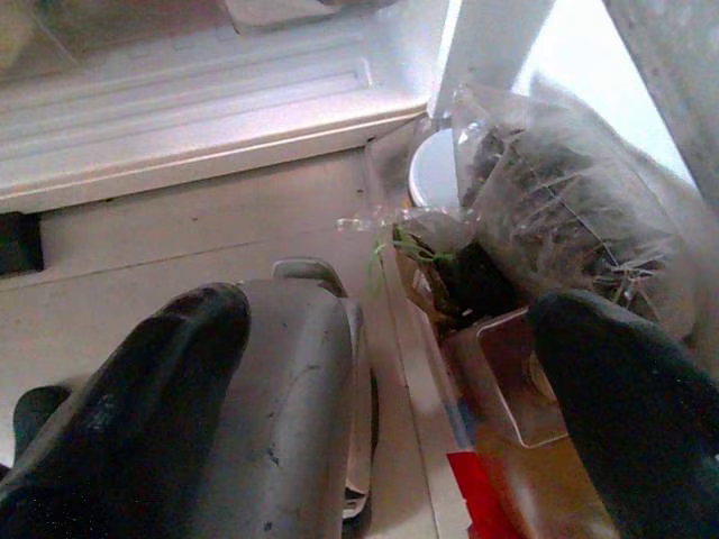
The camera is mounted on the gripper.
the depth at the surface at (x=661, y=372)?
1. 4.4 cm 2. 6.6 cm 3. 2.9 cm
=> 2
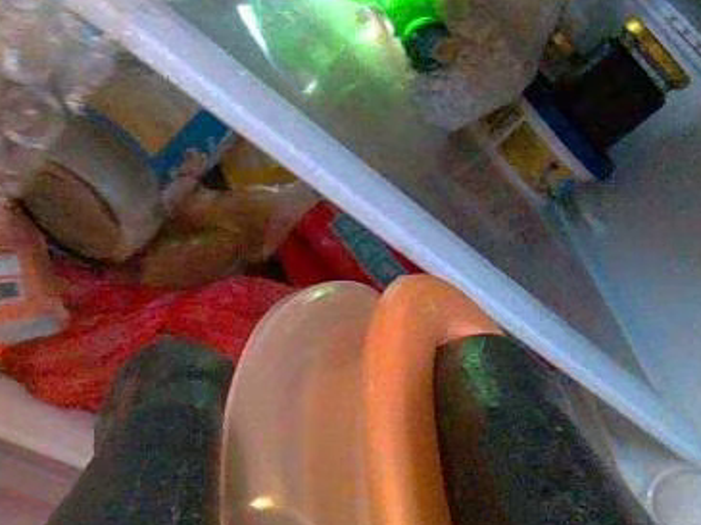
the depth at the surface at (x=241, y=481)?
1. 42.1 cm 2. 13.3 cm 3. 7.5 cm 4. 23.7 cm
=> 3
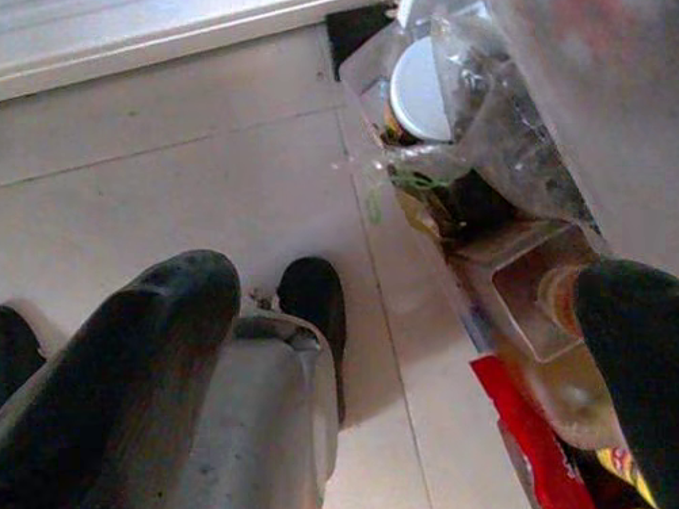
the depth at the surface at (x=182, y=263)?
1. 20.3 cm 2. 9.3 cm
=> 2
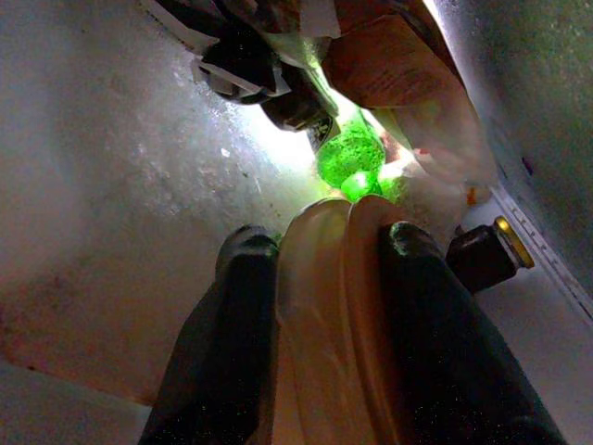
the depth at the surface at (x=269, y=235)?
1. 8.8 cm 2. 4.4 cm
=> 1
